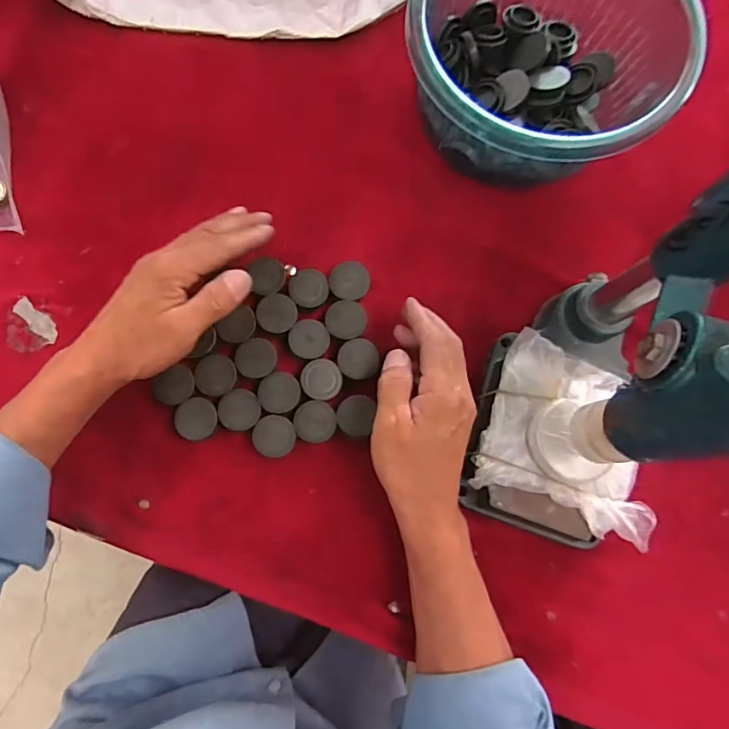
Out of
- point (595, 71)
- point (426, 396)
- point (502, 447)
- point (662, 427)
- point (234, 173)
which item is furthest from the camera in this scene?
point (595, 71)

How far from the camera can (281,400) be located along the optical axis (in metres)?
0.369

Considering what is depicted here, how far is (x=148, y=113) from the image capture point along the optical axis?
43.2 centimetres

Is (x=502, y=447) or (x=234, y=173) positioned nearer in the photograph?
(x=502, y=447)

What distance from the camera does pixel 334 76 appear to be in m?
0.457

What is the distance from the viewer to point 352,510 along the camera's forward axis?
366 millimetres

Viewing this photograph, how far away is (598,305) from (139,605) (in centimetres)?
47.1

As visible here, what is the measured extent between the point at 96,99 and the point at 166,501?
367 millimetres

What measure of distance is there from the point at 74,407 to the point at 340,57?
38.7 cm

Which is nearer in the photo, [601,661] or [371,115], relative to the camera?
[601,661]

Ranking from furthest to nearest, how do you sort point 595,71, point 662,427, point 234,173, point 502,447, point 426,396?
point 595,71, point 234,173, point 502,447, point 426,396, point 662,427

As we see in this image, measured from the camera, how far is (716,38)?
22.03 inches

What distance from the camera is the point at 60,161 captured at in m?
0.405

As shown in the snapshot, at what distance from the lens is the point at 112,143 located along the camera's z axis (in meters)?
0.420

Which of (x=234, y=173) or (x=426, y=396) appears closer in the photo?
(x=426, y=396)

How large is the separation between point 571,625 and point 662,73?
42.8 cm

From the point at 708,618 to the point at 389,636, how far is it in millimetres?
245

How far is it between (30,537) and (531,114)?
21.07 inches

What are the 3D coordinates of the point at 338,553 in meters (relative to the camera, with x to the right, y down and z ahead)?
(-0.022, 0.144, 0.358)

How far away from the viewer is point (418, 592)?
12.96 inches

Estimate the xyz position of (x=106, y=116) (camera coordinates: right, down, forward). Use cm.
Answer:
(-23.6, -22.3, 42.4)

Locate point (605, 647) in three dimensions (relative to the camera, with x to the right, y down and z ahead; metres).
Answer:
(0.176, 0.214, 0.380)

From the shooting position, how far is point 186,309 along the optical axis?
1.008ft
